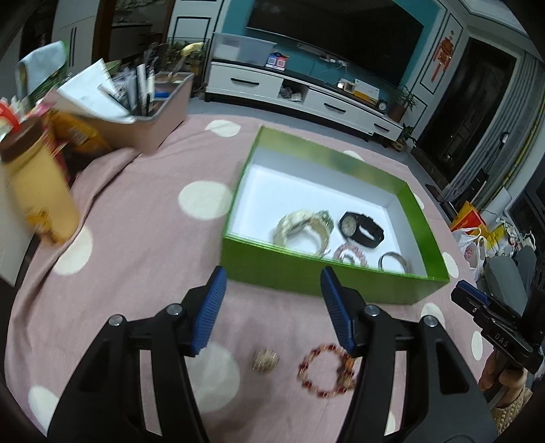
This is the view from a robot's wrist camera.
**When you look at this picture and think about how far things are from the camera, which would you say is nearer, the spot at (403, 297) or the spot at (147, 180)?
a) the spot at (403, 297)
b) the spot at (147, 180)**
a)

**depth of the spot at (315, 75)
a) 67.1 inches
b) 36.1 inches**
a)

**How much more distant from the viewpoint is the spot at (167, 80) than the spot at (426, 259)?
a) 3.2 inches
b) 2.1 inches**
b)

